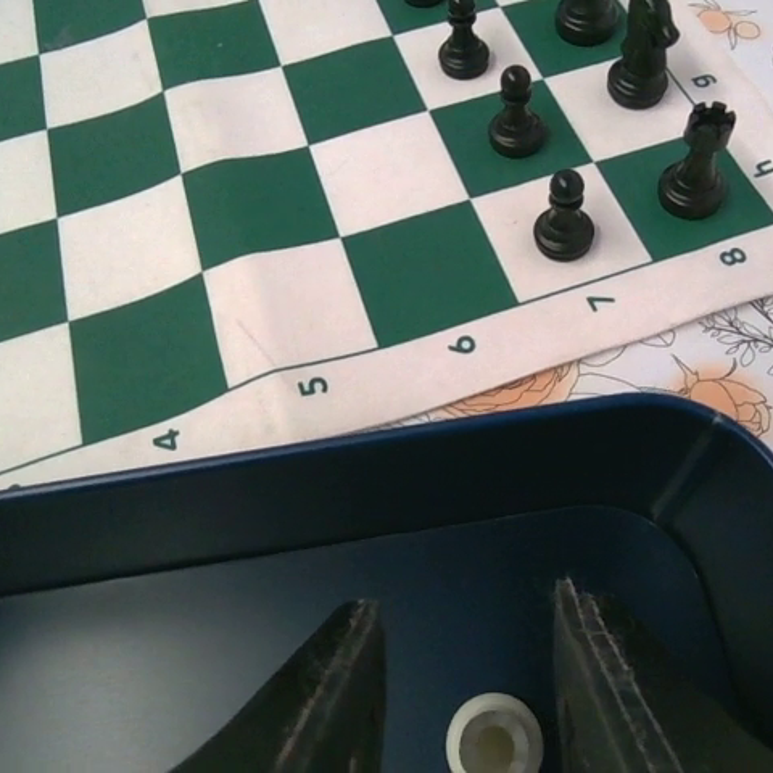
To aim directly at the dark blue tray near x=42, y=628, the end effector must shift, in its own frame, down.
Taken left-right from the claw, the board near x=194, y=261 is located 0.079 metres to the left.
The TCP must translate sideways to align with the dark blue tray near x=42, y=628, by 0.092 metres to the left.
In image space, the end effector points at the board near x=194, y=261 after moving up.
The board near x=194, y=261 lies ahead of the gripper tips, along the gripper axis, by 0.108 metres.
